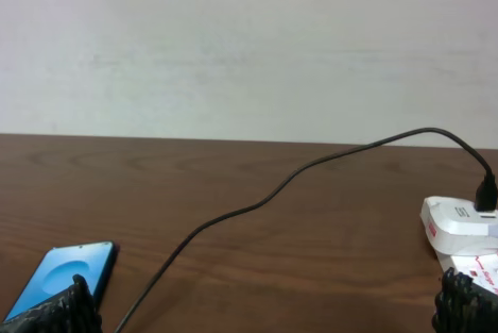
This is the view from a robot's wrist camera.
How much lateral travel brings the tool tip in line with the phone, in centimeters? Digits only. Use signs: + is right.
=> -18.4
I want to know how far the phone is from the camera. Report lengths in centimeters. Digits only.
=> 35.8
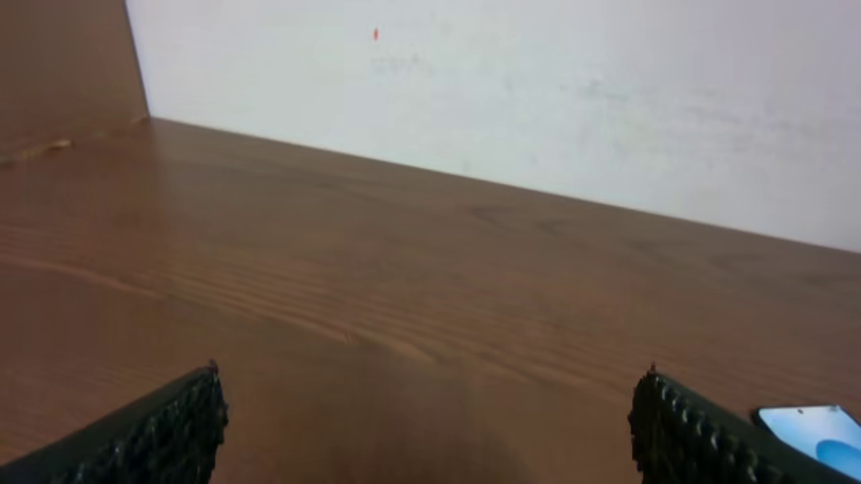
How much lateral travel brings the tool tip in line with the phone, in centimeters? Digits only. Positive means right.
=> +26.5
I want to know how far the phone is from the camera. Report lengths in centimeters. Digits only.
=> 29.9
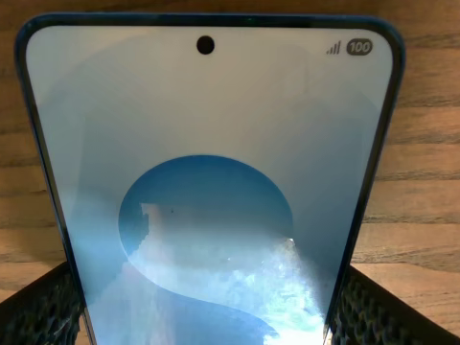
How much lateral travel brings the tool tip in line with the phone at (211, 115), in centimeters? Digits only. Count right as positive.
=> +0.1
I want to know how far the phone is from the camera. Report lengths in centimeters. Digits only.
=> 6.5
